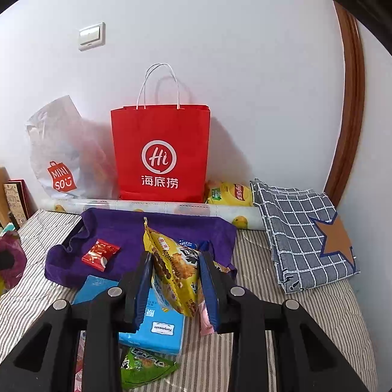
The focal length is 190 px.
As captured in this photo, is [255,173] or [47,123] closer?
[47,123]

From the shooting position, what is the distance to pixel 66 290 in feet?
0.80

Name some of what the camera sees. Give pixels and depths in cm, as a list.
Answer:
- yellow snack bag [174,271]: 10.4 cm
- yellow chip bag [228,193]: 51.9 cm
- blue tissue pack [160,328]: 17.6 cm
- green snack bag [145,365]: 13.7 cm
- purple towel [124,228]: 41.2 cm
- checked cloth [304,232]: 39.6 cm

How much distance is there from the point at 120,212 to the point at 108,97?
1.101 feet

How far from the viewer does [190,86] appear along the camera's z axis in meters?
0.43

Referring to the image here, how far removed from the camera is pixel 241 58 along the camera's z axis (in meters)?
0.38

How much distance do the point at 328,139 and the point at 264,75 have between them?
0.947 ft

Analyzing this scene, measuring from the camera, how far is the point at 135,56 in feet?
1.25

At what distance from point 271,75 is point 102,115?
50.0 cm

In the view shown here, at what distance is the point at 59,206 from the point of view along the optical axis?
422 millimetres

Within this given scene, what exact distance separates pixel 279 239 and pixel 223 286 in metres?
0.31

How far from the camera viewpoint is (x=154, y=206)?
43.4 cm

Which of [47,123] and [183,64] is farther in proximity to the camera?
[183,64]

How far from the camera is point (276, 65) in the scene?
0.38 meters

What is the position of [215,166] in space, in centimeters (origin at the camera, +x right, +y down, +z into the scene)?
(6.0, -9.0, 55.2)

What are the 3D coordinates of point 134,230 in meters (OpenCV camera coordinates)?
(-0.144, 0.080, 0.411)

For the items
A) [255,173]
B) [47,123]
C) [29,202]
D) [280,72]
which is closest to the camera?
[47,123]

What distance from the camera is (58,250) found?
0.28 meters
